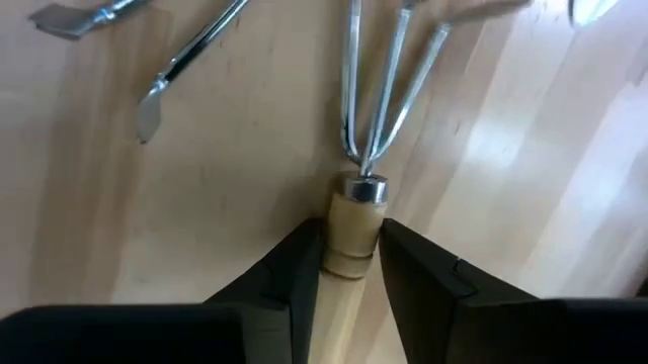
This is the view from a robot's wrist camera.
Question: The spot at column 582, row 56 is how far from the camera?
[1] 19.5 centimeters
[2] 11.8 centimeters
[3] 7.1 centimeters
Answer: 2

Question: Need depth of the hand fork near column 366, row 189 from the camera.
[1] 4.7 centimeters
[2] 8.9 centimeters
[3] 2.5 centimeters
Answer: 2

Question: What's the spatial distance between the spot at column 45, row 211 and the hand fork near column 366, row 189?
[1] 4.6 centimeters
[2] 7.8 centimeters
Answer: 2

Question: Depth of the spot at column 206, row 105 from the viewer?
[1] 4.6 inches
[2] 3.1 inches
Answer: 2

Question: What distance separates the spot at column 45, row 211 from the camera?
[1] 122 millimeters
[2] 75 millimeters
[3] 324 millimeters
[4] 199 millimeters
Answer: 2

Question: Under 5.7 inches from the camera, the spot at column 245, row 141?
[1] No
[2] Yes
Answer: 2

